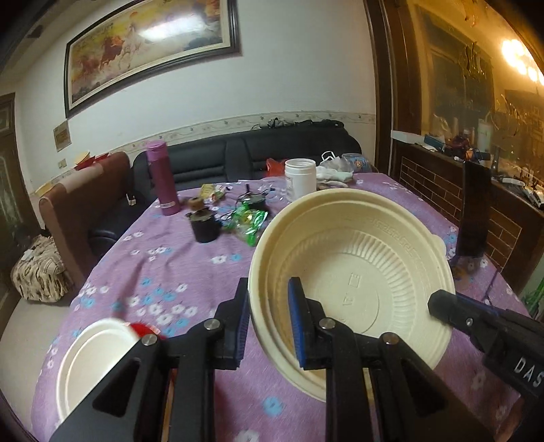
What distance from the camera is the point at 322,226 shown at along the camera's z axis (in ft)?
0.535

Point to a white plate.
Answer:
[92, 360]

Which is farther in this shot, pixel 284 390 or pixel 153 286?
pixel 153 286

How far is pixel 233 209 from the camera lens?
1.854 ft

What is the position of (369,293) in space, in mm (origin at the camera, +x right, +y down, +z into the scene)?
(79, 52, 150)

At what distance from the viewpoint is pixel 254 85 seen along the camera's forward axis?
141.4cm

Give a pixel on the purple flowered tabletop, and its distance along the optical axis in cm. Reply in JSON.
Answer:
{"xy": [163, 272], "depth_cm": 35.4}

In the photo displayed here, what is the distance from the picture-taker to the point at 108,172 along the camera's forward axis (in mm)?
1223

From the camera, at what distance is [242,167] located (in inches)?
56.81

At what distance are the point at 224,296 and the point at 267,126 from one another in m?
1.575

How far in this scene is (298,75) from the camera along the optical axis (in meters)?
1.396

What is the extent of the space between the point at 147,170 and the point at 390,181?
5.342 ft

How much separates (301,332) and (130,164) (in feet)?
6.931

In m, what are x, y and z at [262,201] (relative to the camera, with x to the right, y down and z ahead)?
(-0.019, -0.063, 0.474)

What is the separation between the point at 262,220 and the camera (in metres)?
0.408

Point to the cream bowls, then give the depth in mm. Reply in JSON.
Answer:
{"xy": [350, 282], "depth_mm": 156}

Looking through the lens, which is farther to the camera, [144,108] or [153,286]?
[144,108]

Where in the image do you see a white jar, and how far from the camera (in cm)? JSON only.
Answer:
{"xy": [300, 179], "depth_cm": 52.0}

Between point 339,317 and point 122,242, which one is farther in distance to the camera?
point 122,242

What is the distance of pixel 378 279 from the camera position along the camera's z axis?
0.156 metres

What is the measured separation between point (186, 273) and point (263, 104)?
160.7 cm
